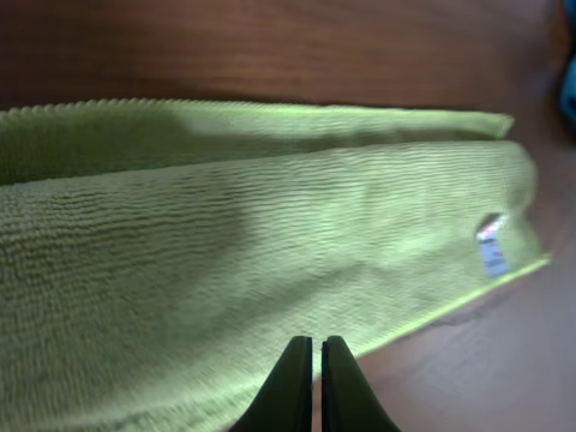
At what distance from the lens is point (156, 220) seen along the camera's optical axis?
4.29 inches

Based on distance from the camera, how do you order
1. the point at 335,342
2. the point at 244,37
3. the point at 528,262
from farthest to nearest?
the point at 528,262 → the point at 244,37 → the point at 335,342

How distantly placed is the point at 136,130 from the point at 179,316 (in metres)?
0.061

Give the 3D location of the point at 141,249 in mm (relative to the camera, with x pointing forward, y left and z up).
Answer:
(106, 39, -9)

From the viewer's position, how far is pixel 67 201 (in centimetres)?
9.9

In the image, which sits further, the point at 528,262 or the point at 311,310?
the point at 528,262

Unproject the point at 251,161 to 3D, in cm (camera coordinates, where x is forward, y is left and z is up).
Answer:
(13.9, 1.3, 1.9)

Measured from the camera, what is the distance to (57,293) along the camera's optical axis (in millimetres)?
93

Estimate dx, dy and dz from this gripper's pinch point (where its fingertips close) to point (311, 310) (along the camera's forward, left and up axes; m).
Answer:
(0.046, -0.003, 0.000)

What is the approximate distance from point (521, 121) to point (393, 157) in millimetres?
207

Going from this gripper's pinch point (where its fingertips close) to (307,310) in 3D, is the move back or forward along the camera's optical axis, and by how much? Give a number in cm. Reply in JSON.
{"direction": "forward", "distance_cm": 4.5}

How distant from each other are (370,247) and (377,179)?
0.030m

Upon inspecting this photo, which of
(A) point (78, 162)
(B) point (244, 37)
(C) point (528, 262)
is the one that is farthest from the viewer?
(C) point (528, 262)

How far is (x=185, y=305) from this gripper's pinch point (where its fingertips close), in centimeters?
3.9

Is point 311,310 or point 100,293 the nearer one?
point 100,293

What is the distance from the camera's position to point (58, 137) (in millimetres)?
113

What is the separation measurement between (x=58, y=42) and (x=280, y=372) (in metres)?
0.121

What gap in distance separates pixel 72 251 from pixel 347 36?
0.166m

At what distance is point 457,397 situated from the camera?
23.7 centimetres

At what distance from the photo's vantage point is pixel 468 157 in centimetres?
20.8

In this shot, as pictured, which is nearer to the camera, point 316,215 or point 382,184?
point 316,215

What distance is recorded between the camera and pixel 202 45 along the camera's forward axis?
0.153 metres

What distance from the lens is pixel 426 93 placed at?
23.6 cm

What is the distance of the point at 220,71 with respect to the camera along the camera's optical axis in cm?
15.7

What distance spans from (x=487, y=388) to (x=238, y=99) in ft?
0.820

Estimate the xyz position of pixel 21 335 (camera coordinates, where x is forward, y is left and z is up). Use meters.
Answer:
(0.088, 0.058, -0.026)

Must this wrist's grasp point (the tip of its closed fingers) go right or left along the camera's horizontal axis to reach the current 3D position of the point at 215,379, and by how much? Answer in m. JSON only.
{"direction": "left", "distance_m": 0.027}
